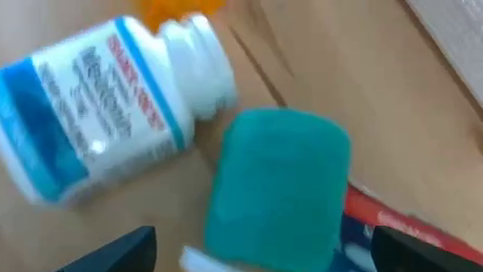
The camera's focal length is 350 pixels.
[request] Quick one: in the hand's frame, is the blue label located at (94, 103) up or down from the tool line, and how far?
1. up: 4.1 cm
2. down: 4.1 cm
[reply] 1
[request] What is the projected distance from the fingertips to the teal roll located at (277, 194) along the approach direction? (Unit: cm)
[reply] 1.7 cm
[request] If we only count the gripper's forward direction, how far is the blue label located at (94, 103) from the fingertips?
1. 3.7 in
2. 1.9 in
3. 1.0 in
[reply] 3
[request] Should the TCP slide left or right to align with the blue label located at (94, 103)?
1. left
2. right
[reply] 1
